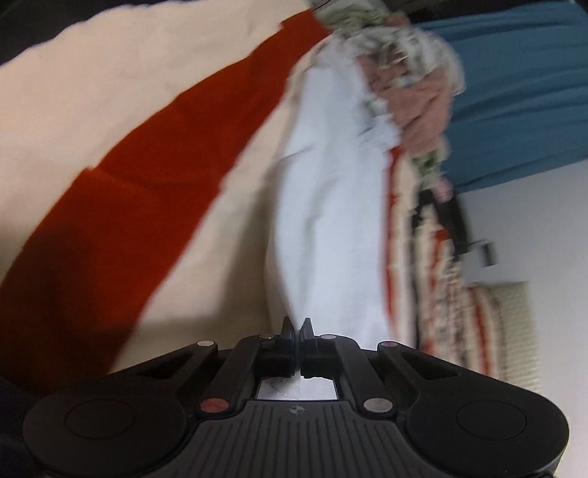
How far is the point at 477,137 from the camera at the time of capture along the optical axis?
1.609m

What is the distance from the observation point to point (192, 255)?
18.0 cm

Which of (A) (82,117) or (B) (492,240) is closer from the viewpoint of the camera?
(A) (82,117)

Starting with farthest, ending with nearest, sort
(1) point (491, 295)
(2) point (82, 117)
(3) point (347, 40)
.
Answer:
(1) point (491, 295)
(3) point (347, 40)
(2) point (82, 117)

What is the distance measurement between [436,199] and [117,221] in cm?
152.7

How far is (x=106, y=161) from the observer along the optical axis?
5.45 inches

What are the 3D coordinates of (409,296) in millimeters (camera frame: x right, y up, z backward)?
(250, -122, -562)

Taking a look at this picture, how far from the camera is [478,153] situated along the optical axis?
1.716 metres

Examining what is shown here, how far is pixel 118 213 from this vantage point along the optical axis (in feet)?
0.456

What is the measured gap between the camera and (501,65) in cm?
112.9

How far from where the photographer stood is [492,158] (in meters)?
1.696

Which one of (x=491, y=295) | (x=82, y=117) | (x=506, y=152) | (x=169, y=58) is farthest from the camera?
(x=506, y=152)

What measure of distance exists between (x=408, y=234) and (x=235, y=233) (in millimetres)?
567

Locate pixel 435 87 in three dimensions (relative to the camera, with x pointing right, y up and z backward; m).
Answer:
(0.633, 0.700, -1.018)

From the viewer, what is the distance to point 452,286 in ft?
3.369

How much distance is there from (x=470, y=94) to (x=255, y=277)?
193.3 cm

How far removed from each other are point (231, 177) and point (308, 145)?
0.130 meters

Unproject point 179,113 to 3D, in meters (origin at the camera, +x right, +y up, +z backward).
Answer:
(-0.087, 0.097, -0.186)

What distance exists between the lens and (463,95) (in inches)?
55.60

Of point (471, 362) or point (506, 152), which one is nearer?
point (471, 362)

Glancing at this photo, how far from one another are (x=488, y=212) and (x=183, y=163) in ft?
7.430

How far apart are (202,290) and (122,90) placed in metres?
0.155

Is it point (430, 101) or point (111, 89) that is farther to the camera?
point (430, 101)
